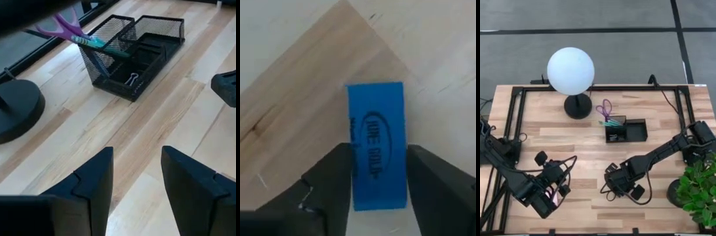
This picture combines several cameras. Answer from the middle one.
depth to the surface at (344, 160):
9 cm
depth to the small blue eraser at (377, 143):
9 cm
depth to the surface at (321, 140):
10 cm
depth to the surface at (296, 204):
6 cm
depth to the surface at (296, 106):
10 cm
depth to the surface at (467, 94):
10 cm
